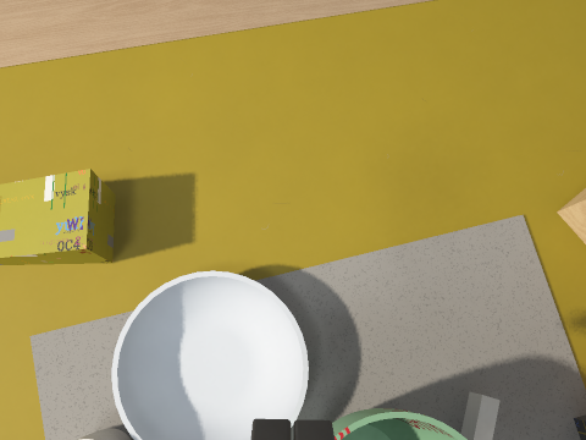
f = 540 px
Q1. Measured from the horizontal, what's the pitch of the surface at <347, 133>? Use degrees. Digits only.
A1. 0

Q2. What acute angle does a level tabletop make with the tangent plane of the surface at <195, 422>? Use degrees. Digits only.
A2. 33

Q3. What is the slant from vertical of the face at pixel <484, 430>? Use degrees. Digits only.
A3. 90

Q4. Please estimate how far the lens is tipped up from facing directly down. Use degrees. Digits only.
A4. 13

